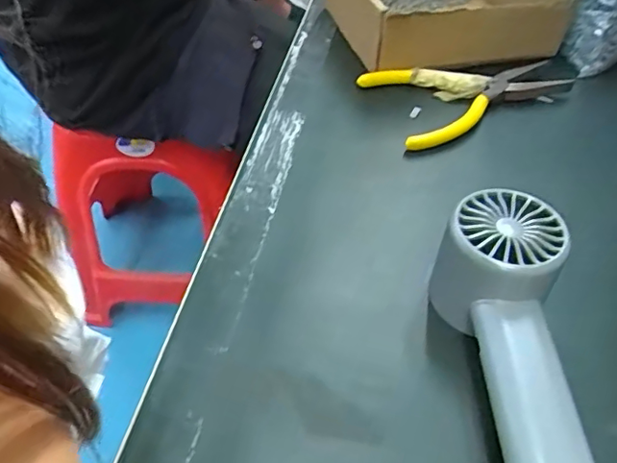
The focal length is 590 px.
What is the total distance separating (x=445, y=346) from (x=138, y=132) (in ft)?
2.333

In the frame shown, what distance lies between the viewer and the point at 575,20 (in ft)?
1.541

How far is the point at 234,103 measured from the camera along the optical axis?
82.4cm

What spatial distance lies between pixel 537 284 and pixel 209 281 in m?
0.161

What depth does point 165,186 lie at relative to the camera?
1428 millimetres

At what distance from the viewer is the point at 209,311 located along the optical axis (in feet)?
0.973

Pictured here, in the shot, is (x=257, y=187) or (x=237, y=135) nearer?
(x=257, y=187)

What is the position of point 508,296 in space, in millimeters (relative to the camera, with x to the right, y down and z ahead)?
(91, 29, 266)

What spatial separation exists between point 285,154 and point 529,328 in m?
0.193

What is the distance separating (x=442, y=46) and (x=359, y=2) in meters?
0.085

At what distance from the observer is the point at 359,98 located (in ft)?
1.486

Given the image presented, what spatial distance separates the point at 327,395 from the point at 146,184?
1.270 m

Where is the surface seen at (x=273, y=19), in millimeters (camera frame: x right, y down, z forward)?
(-50, -300, 832)

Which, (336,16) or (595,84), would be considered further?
(336,16)

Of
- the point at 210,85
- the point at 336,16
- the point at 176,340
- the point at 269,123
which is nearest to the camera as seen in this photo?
the point at 176,340

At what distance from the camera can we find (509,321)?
0.874 ft

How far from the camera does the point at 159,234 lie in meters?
1.438

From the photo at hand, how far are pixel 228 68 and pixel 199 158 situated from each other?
0.625 feet

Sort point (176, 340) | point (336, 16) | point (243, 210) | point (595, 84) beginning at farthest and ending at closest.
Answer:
point (336, 16)
point (595, 84)
point (243, 210)
point (176, 340)

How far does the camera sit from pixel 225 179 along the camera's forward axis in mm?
973

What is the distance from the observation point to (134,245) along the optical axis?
4.745ft

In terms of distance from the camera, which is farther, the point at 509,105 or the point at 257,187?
the point at 509,105

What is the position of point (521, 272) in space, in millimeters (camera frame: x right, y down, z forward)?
(94, 18, 258)
